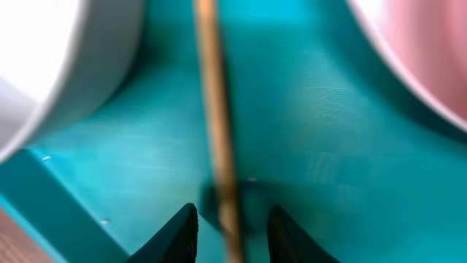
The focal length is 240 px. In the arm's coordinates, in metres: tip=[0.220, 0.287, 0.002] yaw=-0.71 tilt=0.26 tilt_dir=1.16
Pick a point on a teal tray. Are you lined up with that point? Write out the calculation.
Teal tray: pixel (351, 156)
Going straight down, the gripper lands at: (232, 207)
Offset right in the picture ≈ 0.047 m
Offset up in the picture ≈ 0.025 m
Picture right, in the arm's axes = (cos(yaw), sin(yaw)) = (cos(-0.71), sin(-0.71)) = (0.758, -0.652)
Picture up, in the arm's axes = (-sin(yaw), cos(yaw)) = (0.652, 0.758)
Move = offset right × picture right + offset up × picture up = 0.047 × (0.758, -0.652) + 0.025 × (0.652, 0.758) = (0.052, -0.012) m
New position = tip + move = (0.220, 0.287) + (0.052, -0.012) = (0.272, 0.275) m
Distance to move = √(0.052² + (-0.012)²) = 0.053 m
Lined up (within 0.02 m)? 0.053 ≥ 0.02, so no
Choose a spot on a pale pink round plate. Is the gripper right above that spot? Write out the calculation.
Pale pink round plate: pixel (414, 28)
Going straight down, the gripper lands at: (232, 207)
Offset right in the picture ≈ 0.058 m
Offset up in the picture ≈ 0.070 m
Picture right, in the arm's axes = (cos(yaw), sin(yaw)) = (cos(-0.71), sin(-0.71)) = (0.758, -0.652)
Picture up, in the arm's axes = (-sin(yaw), cos(yaw)) = (0.652, 0.758)
Move = offset right × picture right + offset up × picture up = 0.058 × (0.758, -0.652) + 0.070 × (0.652, 0.758) = (0.090, 0.015) m
New position = tip + move = (0.220, 0.287) + (0.090, 0.015) = (0.310, 0.302) m
Distance to move = √(0.090² + 0.015²) = 0.091 m
Lined up (within 0.02 m)? 0.091 ≥ 0.02, so no
